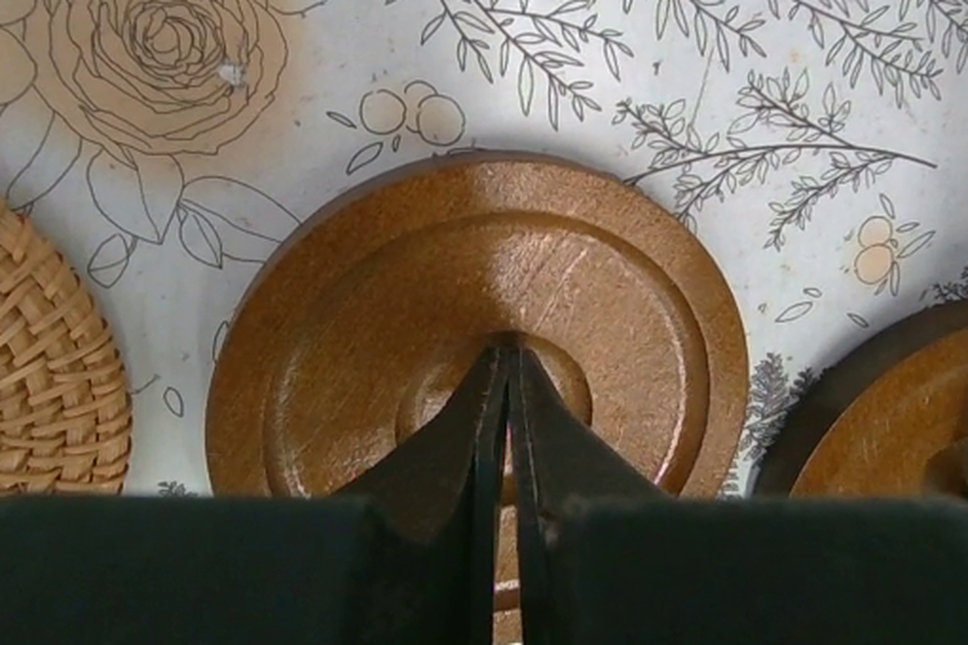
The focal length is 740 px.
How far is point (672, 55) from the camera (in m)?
0.142
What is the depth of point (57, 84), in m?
0.119
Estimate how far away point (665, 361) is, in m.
0.154
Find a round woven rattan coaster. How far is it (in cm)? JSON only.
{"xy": [18, 376], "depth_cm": 12.5}
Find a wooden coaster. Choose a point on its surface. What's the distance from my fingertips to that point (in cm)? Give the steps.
Where the fingertips would meet: at (504, 365), depth ≈ 14.9 cm
Wooden coaster: at (452, 253), depth ≈ 13.7 cm
Forward = object depth - fingertip depth = 13.7 - 14.9 = -1.2 cm
Right of the fingertips ≈ -0.9 cm
Down from the fingertips ≈ -2.2 cm
Distance = sqrt(forward^2 + right^2 + down^2) = sqrt((-1.2)^2 + (-0.9)^2 + (-2.2)^2) = 2.7 cm
